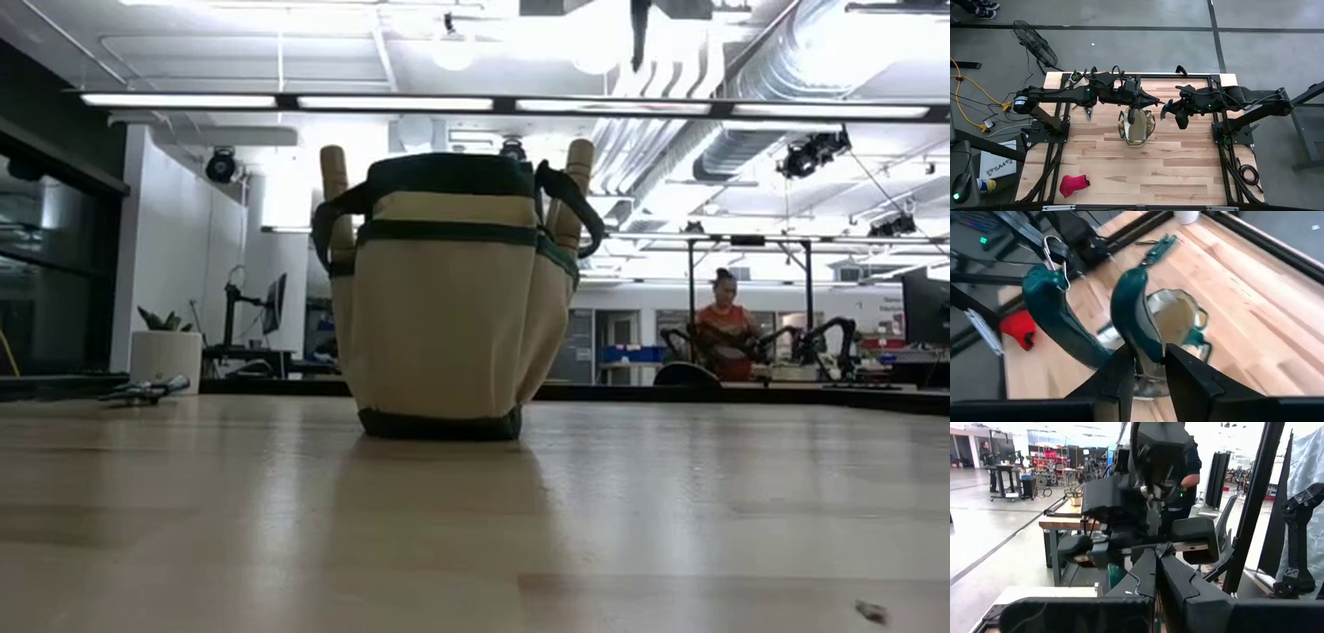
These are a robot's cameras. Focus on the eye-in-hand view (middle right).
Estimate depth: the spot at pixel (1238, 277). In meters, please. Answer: It's roughly 0.505 m from the lens.
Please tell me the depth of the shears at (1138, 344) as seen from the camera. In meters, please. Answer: Around 0.094 m.
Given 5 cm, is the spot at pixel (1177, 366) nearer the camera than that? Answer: no
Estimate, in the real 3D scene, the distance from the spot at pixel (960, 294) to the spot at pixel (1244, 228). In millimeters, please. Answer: Straight line: 774 mm.
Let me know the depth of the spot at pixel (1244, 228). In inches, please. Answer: About 22.1 in.
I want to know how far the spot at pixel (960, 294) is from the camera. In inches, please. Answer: 22.3 in, roughly.
